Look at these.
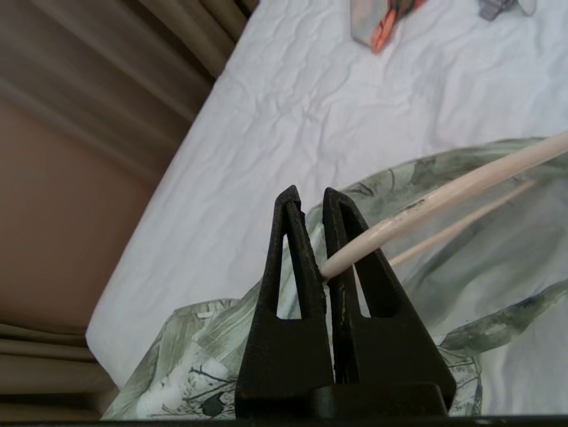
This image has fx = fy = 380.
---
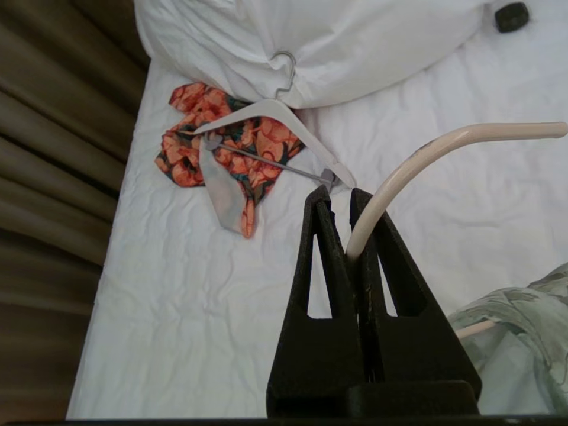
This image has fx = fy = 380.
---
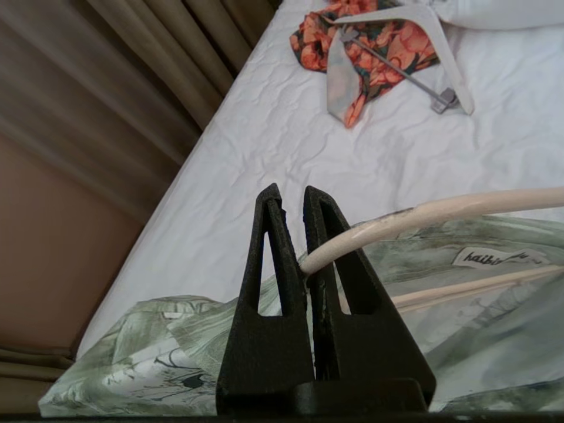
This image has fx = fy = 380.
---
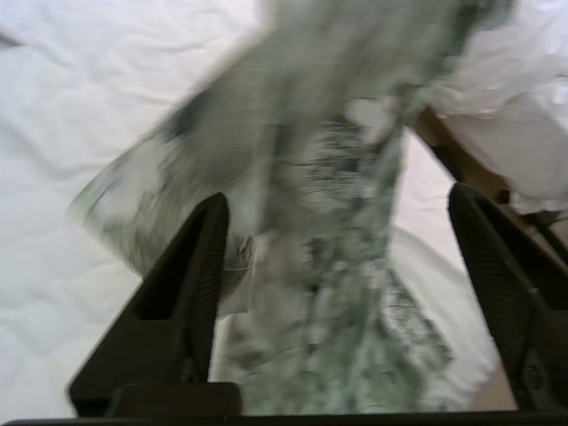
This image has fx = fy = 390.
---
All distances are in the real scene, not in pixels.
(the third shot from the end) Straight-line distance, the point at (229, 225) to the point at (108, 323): 0.38 meters.
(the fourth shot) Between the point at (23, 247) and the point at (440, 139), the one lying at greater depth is the point at (440, 139).
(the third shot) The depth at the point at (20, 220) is 1.40 meters.
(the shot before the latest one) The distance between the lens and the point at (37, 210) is 1.45 meters.
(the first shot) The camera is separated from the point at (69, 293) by 1.54 meters.
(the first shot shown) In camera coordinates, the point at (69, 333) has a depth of 1.57 meters.
